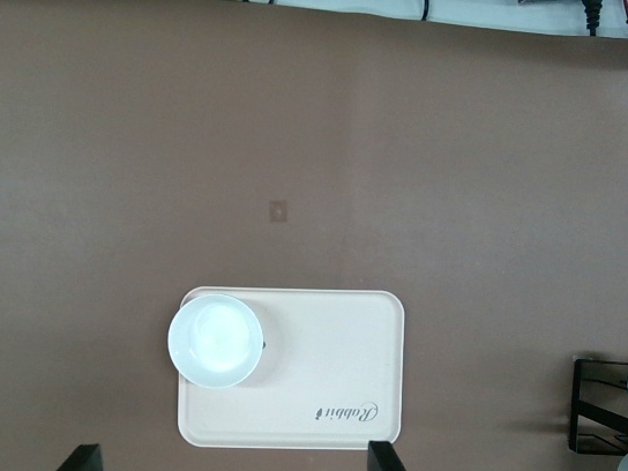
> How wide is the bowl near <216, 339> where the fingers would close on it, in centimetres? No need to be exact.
12 centimetres
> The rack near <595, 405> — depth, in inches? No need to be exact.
23 inches
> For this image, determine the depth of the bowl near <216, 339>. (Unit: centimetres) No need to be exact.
60 centimetres
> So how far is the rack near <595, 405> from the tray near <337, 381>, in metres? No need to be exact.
0.34 metres
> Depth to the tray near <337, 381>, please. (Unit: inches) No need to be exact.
24 inches
